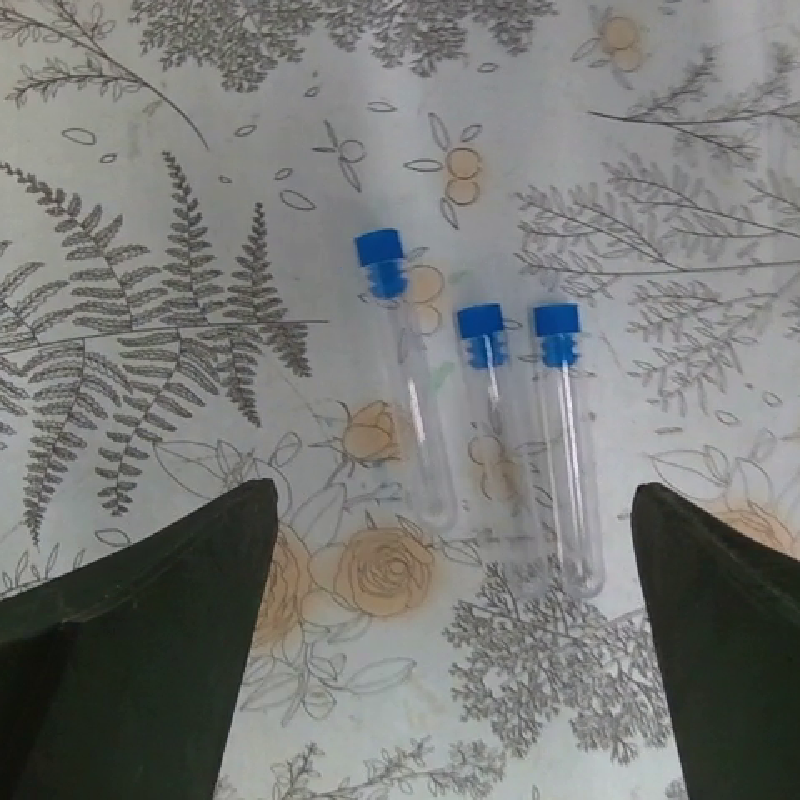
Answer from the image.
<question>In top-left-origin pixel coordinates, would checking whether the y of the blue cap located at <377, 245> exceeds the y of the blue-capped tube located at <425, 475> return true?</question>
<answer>no</answer>
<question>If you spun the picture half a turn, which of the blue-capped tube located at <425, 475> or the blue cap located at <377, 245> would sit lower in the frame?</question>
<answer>the blue cap</answer>
